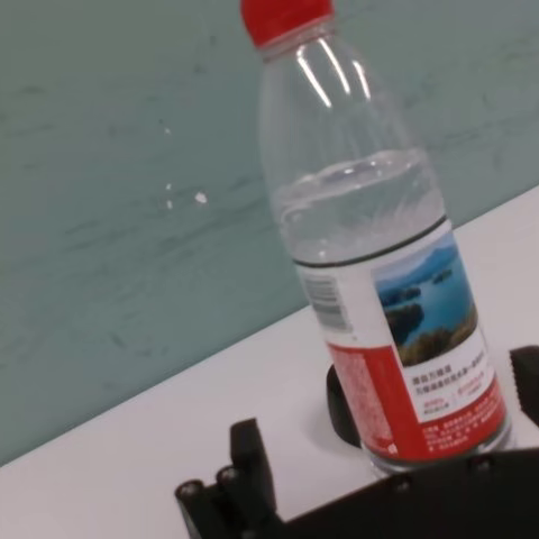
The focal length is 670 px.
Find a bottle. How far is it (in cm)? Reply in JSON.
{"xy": [355, 197], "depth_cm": 23.8}
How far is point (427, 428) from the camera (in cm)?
26.3
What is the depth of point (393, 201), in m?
0.24
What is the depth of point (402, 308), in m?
0.25
